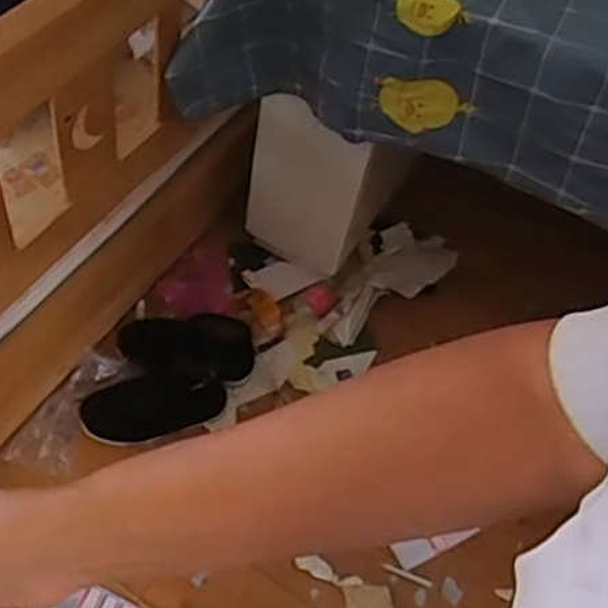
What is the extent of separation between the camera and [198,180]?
146.2 centimetres

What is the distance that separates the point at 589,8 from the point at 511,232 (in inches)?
40.84

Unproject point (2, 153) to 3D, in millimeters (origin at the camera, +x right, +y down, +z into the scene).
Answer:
(-560, -277, 1348)

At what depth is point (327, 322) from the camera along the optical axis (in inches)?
63.08

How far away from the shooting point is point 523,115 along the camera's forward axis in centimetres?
106.7

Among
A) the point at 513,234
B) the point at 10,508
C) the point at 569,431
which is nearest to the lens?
the point at 569,431

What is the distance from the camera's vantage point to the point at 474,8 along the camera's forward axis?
100.9 centimetres

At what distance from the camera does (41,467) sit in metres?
1.368

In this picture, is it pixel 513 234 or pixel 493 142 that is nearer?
pixel 493 142

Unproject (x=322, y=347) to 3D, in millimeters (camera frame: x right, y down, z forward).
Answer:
(36, 86, 1588)

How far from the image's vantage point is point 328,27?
1.106 m

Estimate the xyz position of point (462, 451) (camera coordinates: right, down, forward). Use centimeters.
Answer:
(6.3, 5.8, 32.3)

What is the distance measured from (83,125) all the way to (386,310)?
31.09 inches

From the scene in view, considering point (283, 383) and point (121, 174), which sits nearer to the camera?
point (121, 174)

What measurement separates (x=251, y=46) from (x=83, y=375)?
0.693 meters

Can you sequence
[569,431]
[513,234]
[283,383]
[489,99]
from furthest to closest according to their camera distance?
[513,234], [283,383], [489,99], [569,431]

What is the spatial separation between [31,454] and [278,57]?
82.5 centimetres

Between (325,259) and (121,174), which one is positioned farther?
(325,259)

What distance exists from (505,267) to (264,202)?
2.767 feet

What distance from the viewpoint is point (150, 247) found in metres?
1.519

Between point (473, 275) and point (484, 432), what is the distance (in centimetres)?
191.7

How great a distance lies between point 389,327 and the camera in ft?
5.349

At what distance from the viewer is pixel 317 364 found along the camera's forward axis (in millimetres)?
1587
